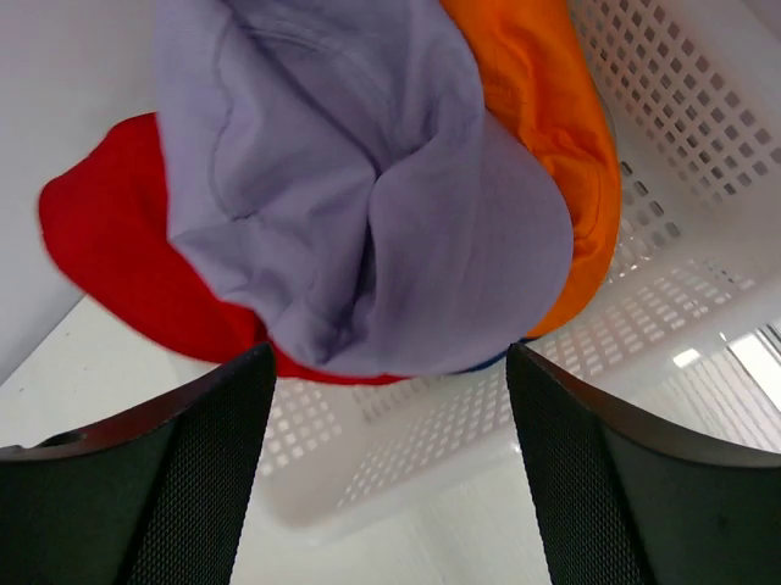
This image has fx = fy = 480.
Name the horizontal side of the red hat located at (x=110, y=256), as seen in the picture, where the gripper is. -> right
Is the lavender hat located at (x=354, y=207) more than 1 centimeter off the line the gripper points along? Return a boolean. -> true
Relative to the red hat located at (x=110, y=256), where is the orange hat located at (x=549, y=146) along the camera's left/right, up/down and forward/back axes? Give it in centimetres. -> right: 25.0 centimeters / up: 5.2 centimeters / back: 4.2 centimeters
